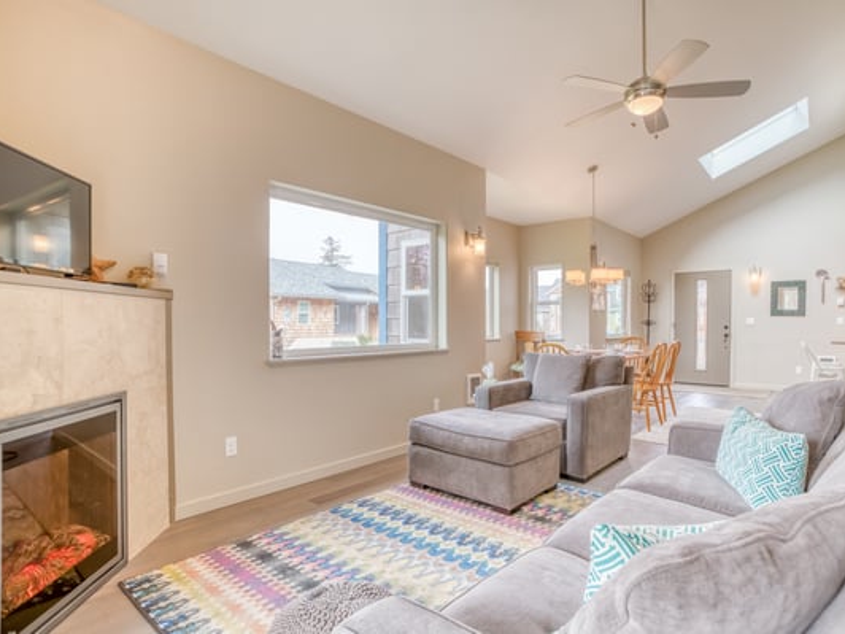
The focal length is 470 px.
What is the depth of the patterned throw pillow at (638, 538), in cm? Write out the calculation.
Opposite edges: (583, 600), (718, 522)
Physical span ≈ 28.2 cm
Apparent span = √((718 - 583)² + (600 - 522)²) = 156 px
Depth = focal length × physical span / apparent span = 470 × 28.2 / 156 = 85.0 cm
